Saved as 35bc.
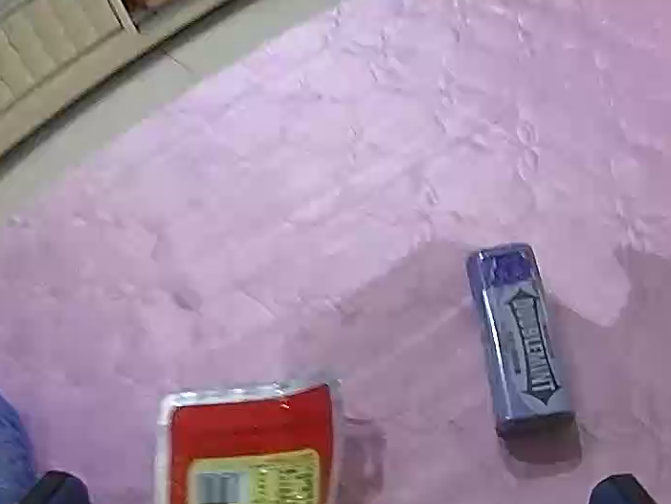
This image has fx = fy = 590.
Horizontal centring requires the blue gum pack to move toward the left.
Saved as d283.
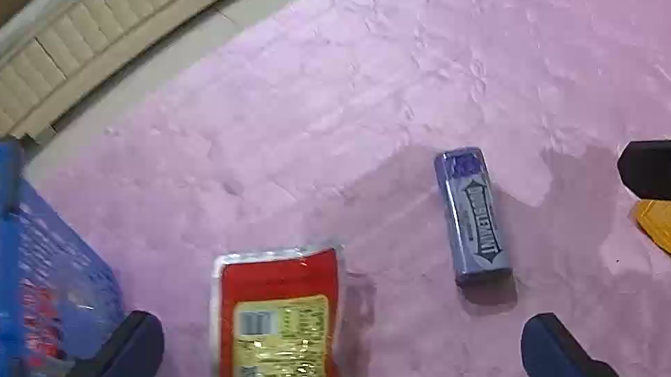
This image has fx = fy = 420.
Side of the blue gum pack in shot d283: right.
